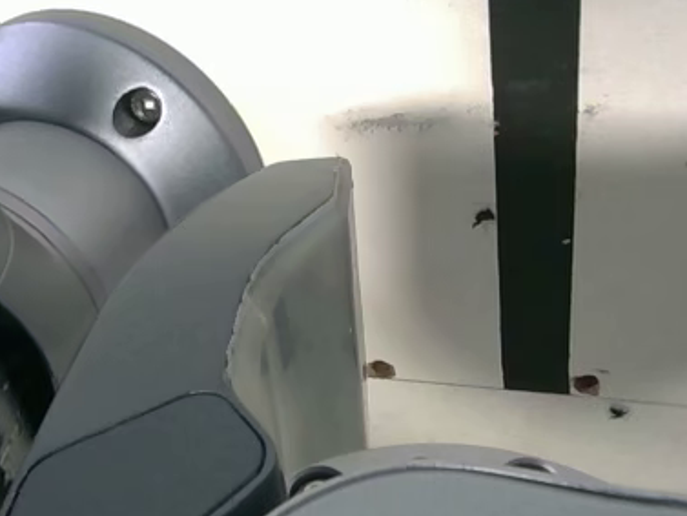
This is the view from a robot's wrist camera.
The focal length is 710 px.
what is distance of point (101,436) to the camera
approximately 7.3 cm
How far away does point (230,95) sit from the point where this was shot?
approximately 19.2 cm
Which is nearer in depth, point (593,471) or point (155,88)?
point (155,88)
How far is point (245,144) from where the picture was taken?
approximately 19.5 cm
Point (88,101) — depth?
approximately 18.5 cm
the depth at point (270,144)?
approximately 19.7 cm
